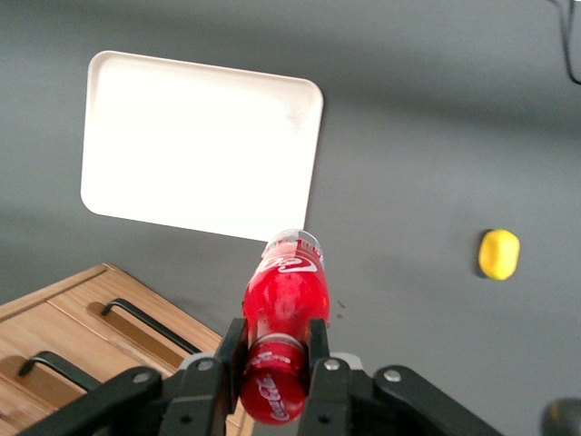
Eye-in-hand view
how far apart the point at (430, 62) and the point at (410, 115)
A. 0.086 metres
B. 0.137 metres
A
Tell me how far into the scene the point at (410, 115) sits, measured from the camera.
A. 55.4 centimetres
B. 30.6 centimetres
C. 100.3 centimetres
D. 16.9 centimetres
A
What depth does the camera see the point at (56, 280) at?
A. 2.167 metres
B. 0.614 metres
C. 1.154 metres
B
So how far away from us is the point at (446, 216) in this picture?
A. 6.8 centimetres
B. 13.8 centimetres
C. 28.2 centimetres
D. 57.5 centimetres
D
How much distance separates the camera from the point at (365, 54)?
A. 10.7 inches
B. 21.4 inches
B
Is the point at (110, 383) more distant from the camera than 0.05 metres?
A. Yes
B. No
A
